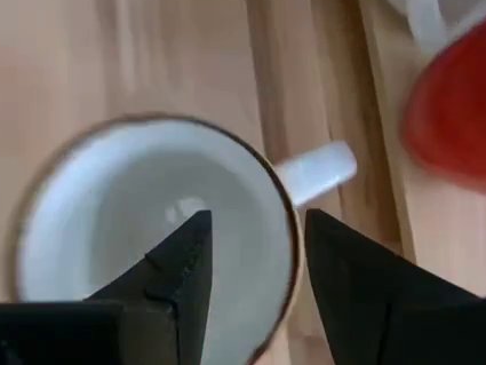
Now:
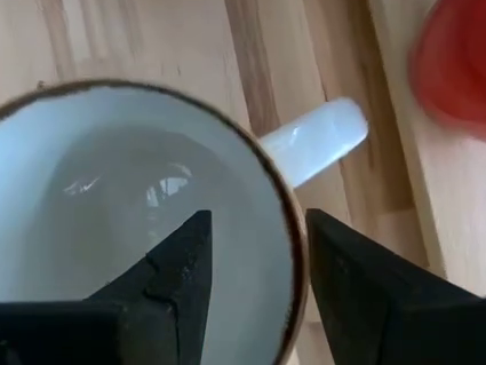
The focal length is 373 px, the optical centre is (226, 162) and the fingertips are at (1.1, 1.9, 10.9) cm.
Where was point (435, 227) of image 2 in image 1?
[415, 253]
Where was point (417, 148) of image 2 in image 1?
[404, 188]
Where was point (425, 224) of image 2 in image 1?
[407, 252]
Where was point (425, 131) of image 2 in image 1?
[411, 176]
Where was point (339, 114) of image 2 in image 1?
[335, 152]
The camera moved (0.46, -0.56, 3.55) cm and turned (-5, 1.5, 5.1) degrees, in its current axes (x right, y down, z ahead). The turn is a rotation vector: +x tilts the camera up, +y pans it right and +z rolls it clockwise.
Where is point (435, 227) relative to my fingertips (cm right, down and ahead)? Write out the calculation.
In image 1: (415, 253)
Lens distortion: small
Corrected for the turn = (415, 253) rotated by (5, -1.5, -5.1) degrees = (406, 202)
Disparity in x = 406 − 435 = -29 px
Pixels from centre = 406 − 226 = 180 px
Depth = (focal length × move right − pixels from centre × move ahead) ÷ disparity = (373 × 0.46 − 180 × 3.55) ÷ (-29) = (171.58 − 639) ÷ (-29) = -467.42 ÷ (-29) = 16.1 cm
Right of the camera = (x − centre x) × depth ÷ focal length = (435 − 226) × 16.1 ÷ 373 = 9.0 cm
Down from the camera = (y − centre y) × depth ÷ focal length = (227 − 162) × 16.1 ÷ 373 = 2.8 cm
Offset = (right, down, depth) − fingertips = (9.0, 2.8, 16.1) − (1.1, 1.9, 10.9) = (7.9, 0.9, 5.2) cm
Would closing now pinch that exact spot? no
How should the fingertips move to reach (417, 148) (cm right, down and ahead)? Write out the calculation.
In image 1: (404, 188)
Lens distortion: small
Corrected for the turn = (404, 188) rotated by (5, -1.5, -5.1) degrees = (392, 140)
Disparity in x = 392 − 417 = -25 px
Pixels from centre = 392 − 226 = 166 px
Depth = (focal length × move right − pixels from centre × move ahead) ÷ disparity = (373 × 0.46 − 166 × 3.55) ÷ (-25) = (171.58 − 589.3) ÷ (-25) = -417.72 ÷ (-25) = 16.7 cm
Right of the camera = (x − centre x) × depth ÷ focal length = (417 − 226) × 16.7 ÷ 373 = 8.6 cm
Down from the camera = (y − centre y) × depth ÷ focal length = (148 − 162) × 16.7 ÷ 373 = -0.6 cm
Offset = (right, down, depth) − fingertips = (8.6, -0.6, 16.7) − (1.1, 1.9, 10.9) = (7.5, -2.5, 5.8) cm
Would closing now pinch that exact spot? no
